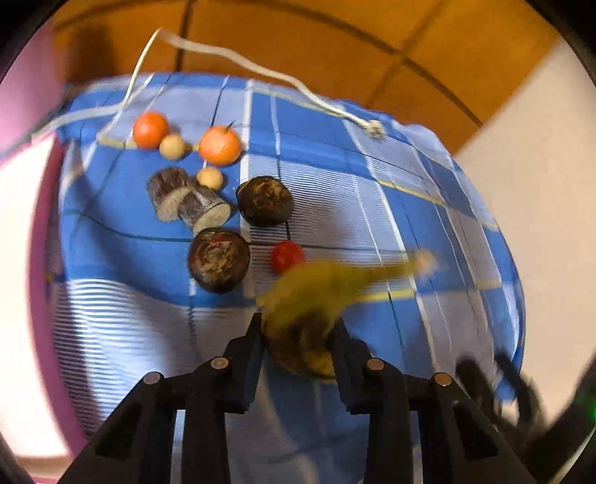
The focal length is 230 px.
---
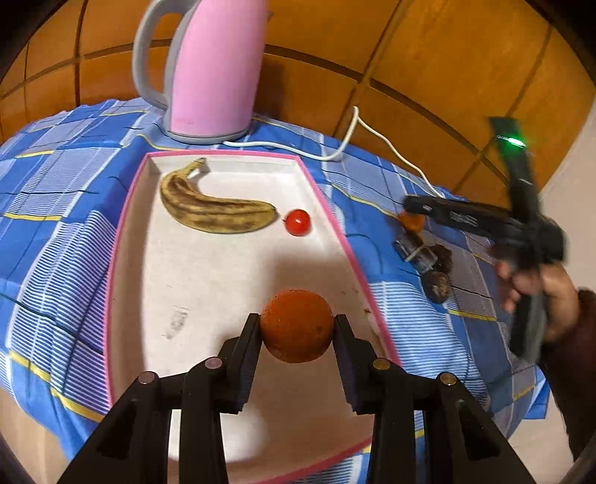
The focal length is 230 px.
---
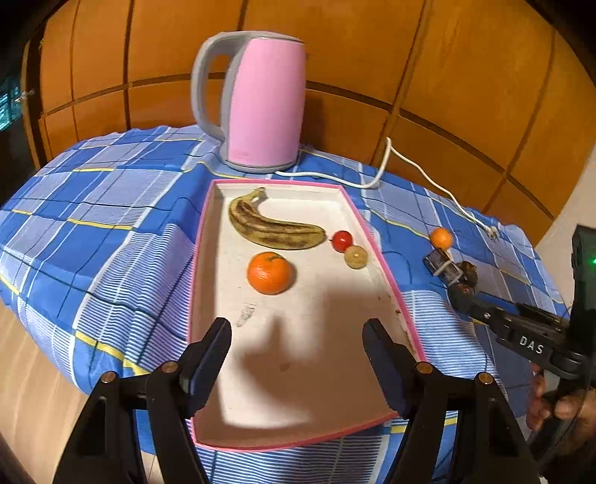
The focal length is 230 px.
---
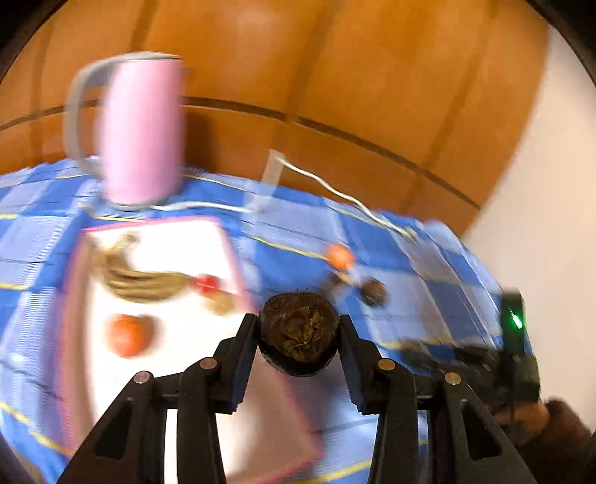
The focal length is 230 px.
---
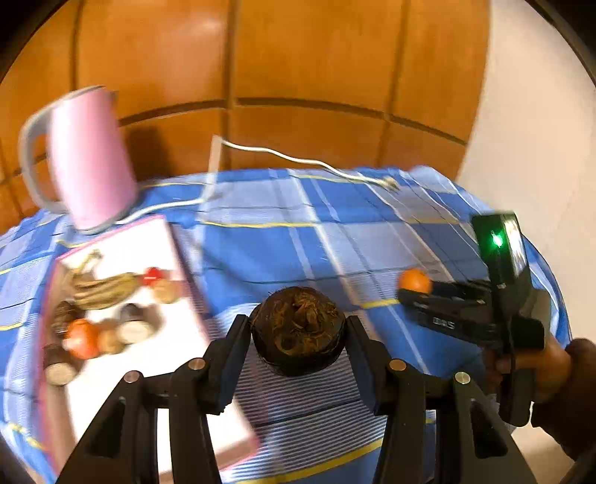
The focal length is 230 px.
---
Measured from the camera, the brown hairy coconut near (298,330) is 95 millimetres away.
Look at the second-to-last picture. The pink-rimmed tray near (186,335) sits 193 millimetres from the camera.
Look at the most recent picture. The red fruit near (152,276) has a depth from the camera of 200 millimetres.
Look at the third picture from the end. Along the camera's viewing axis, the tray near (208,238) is 235 millimetres out.
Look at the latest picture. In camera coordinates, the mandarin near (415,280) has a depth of 238 millimetres.
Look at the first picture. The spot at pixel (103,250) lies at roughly 108 millimetres from the camera.
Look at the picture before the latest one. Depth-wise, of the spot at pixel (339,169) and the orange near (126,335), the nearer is the orange near (126,335).
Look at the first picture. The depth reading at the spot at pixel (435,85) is 326 millimetres.
